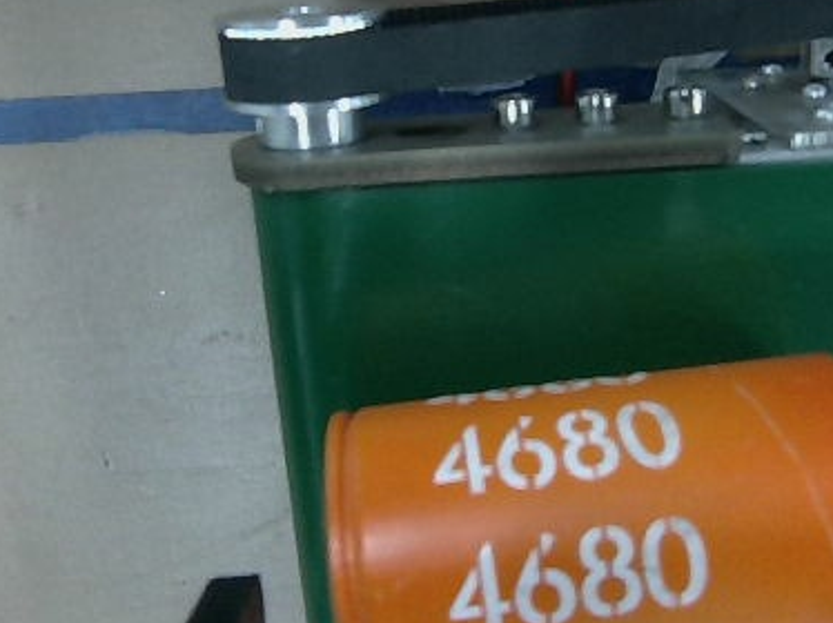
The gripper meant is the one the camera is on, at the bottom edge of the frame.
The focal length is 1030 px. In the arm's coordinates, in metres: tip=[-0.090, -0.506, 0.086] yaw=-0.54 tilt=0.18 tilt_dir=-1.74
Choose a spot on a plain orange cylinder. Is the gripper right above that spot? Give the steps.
Plain orange cylinder: pixel (647, 530)
Going straight down, the gripper lands at: (571, 594)
Offset right in the image ≈ 0.008 m
Offset up in the image ≈ 0.020 m
Image right, in the arm's axes = (cos(yaw), sin(yaw)) = (cos(-0.54), sin(-0.54)) = (0.858, -0.514)
Image up, in the arm's axes = (-sin(yaw), cos(yaw)) = (0.514, 0.858)
Move = offset right × image right + offset up × image up = 0.008 × (0.858, -0.514) + 0.020 × (0.514, 0.858) = (0.017, 0.013) m
New position = tip + move = (-0.090, -0.506) + (0.017, 0.013) = (-0.073, -0.493) m
Length of the move = √(0.017² + 0.013²) = 0.021 m
Lined up (within 0.02 m)? 0.021 ≥ 0.02, so no
